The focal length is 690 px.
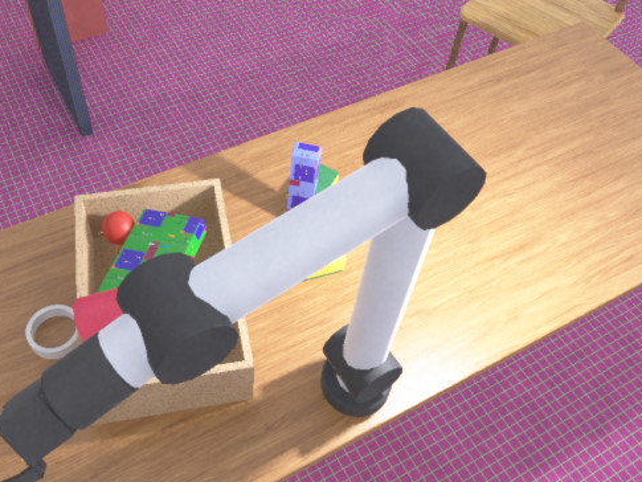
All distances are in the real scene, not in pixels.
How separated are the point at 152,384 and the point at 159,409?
97 millimetres

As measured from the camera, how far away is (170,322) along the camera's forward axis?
63.9 centimetres

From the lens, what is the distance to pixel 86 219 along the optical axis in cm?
123.7

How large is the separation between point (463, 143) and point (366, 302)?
2.390 feet

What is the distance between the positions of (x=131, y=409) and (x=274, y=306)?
1.021 ft

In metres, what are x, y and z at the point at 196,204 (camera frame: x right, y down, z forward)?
(-0.234, -0.069, 1.287)

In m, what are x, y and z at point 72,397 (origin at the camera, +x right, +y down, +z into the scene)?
(-0.235, 0.148, 0.646)

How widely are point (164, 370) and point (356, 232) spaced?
0.229 meters

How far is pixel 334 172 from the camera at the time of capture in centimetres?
142.0

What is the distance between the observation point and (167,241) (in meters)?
1.159

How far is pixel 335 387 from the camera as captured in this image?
3.726ft

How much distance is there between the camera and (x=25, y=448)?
0.655m

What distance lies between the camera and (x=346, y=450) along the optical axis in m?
1.917

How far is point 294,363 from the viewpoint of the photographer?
1191 millimetres

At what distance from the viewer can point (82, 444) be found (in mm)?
1077

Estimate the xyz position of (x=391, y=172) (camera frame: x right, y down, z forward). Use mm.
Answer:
(71, -69, 701)
